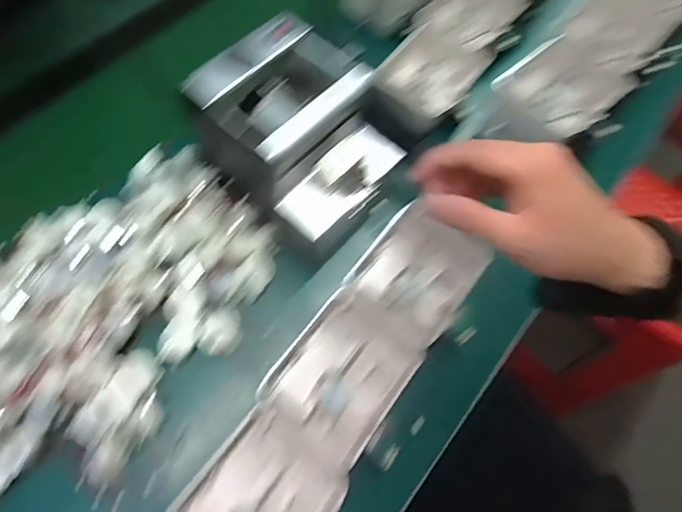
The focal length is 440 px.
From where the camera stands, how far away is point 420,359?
1.361ft

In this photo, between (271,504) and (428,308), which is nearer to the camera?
(271,504)

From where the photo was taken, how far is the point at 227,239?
42.7 cm

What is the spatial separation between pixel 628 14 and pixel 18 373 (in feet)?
2.80

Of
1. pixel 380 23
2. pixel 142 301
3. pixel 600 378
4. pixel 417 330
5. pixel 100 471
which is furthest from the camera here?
pixel 600 378

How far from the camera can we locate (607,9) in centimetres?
66.7

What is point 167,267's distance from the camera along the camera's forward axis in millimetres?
416

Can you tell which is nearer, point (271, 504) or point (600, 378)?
point (271, 504)

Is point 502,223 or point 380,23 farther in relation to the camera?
point 380,23

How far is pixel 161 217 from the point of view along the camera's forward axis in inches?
16.61

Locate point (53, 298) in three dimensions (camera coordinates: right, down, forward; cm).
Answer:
(-26.5, 3.9, 37.1)

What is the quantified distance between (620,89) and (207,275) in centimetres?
51.0

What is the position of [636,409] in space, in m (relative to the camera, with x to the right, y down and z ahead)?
(0.430, 0.226, 0.747)

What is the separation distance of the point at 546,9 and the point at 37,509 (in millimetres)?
986

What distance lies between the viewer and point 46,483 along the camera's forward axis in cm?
52.1

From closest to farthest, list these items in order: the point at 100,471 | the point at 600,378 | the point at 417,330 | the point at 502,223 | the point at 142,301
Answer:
1. the point at 502,223
2. the point at 100,471
3. the point at 142,301
4. the point at 417,330
5. the point at 600,378

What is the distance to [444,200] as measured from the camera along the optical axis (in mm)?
310

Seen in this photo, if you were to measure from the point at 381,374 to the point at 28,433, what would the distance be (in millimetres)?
316

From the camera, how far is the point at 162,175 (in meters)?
0.46

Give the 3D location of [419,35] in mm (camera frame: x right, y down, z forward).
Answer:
(100, -294, 587)

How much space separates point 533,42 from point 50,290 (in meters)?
0.75

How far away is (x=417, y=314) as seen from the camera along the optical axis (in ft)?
1.49

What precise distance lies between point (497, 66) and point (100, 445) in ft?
2.40
